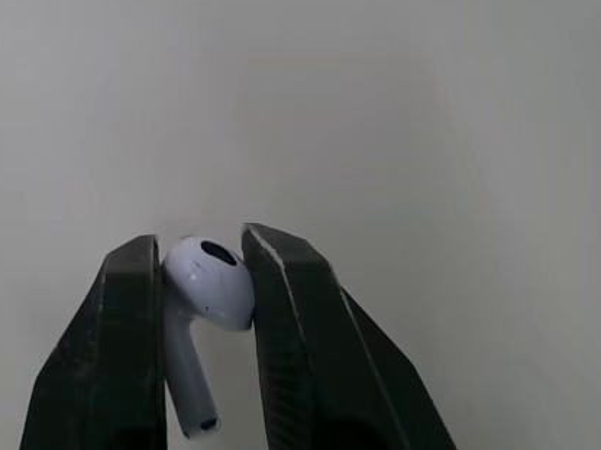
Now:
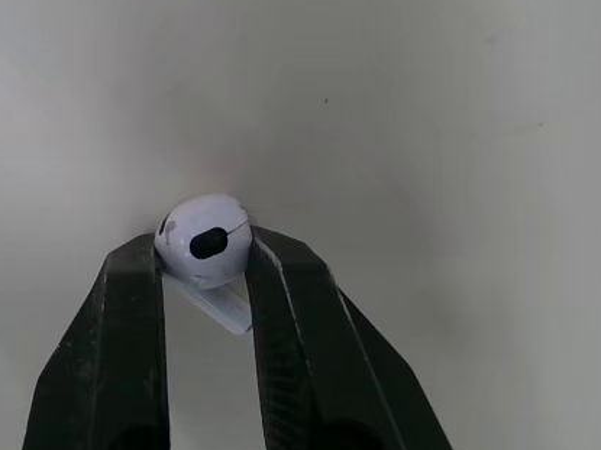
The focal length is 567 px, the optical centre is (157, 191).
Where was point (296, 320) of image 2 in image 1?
on the gripper
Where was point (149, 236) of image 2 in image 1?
on the gripper
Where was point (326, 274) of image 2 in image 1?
on the gripper
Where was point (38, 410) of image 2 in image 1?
on the gripper
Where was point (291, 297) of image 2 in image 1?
on the gripper
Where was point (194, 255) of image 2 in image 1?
moved
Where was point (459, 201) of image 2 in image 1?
out of view
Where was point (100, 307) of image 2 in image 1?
on the gripper
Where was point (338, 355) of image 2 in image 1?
on the gripper
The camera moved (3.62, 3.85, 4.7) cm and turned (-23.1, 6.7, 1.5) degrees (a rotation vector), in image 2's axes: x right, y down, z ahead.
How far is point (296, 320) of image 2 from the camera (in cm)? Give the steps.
Same point in image 1: it moves with the camera, so can't triangulate
Depth by eye ≈ 7.0 cm
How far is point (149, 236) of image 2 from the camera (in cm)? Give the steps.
Same point in image 1: it moves with the camera, so can't triangulate
Depth by eye ≈ 9.6 cm
